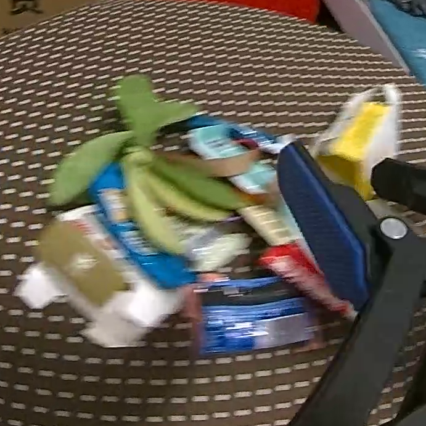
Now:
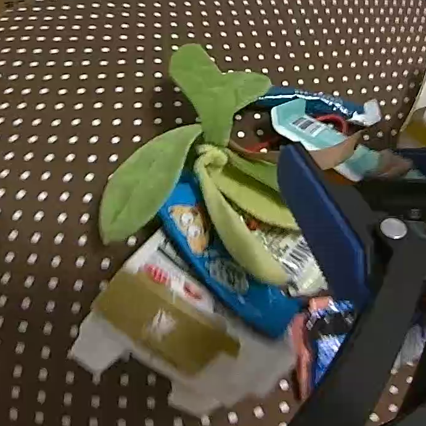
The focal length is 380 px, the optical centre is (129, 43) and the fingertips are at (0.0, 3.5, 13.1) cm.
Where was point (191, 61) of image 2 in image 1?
[135, 88]
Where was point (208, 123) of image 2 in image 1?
[139, 133]
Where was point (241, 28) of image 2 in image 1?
[191, 66]
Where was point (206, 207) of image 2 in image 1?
[128, 192]
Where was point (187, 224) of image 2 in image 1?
[112, 202]
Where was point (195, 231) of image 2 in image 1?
[118, 208]
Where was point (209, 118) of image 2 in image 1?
[140, 126]
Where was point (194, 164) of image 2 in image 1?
[122, 159]
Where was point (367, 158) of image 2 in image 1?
[262, 175]
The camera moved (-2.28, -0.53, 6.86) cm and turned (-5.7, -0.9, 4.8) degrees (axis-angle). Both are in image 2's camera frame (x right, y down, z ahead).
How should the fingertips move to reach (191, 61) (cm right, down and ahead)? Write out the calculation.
In image 1: (135, 88)
Lens distortion: small
Corrected for the turn = (135, 88) rotated by (5.7, 0.9, -4.8) degrees = (143, 49)
Parallax in x = 143 - 191 = -48 px
Pixels from centre = 143 - 129 = 14 px
Depth = (focal length · move right - pixels from centre · move ahead) / parallax = (380 · (-2.28) - 14 · 6.86) / (-48) = (-866.4 - 96.04) / (-48) = -962.44 / (-48) = 20.1 cm
Right of the camera = (x - centre x) · depth / focal length = (191 - 129) · 20.1 / 380 = 3.3 cm
Down from the camera = (y - centre y) · depth / focal length = (61 - 43) · 20.1 / 380 = 1.0 cm
Offset = (right, down, depth) - fingertips = (3.3, 1.0, 20.1) - (0.0, 3.5, 13.1) = (3.3, -2.5, 7.0) cm
Would the fingertips close on that exact spot? no
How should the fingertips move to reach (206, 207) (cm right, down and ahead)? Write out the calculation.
In image 1: (128, 192)
Lens distortion: too large to triangulate
Depth by eye ≈ 14.9 cm
Right of the camera ≈ 3.3 cm
Down from the camera ≈ 7.0 cm
Offset = (right, down, depth) - fingertips = (3.3, 7.0, 14.9) - (0.0, 3.5, 13.1) = (3.3, 3.5, 1.8) cm
Would the fingertips close on that exact spot? no
